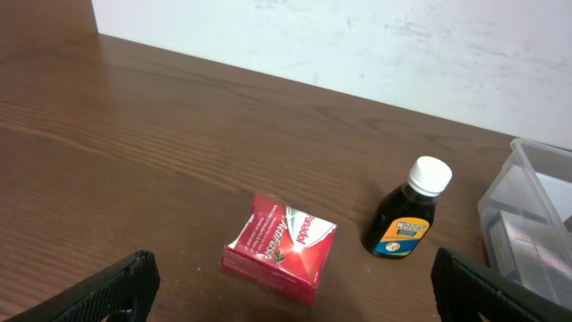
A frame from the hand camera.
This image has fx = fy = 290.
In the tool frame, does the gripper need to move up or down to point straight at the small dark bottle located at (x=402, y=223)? Down
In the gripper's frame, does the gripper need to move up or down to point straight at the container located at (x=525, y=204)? Down
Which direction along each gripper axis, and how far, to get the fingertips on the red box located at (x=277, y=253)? Left by 8 mm / down by 103 mm / forward by 113 mm
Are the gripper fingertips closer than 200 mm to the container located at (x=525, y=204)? No
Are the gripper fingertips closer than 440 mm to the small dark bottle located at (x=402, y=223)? Yes
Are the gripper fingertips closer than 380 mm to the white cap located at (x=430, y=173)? Yes
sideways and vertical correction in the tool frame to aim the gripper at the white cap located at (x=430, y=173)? Right by 115 mm / down by 40 mm
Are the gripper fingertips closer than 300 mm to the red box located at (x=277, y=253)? Yes
